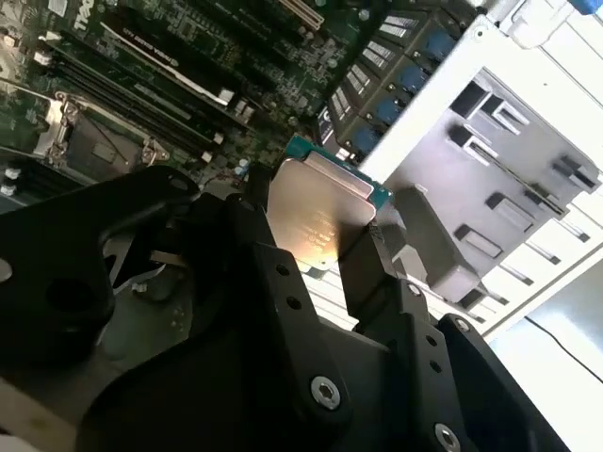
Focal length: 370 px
Okay, how far behind the cpu near (318, 212) does the spot at (196, 20) sit? [millimetres]
142 mm.
is the camera less than 500 mm away from the spot at (312, 83)
Yes.
depth of the spot at (239, 49)
[millimetres]
300 mm.
At what distance from the camera does the spot at (342, 35) appear? [millimetres]
295 mm.
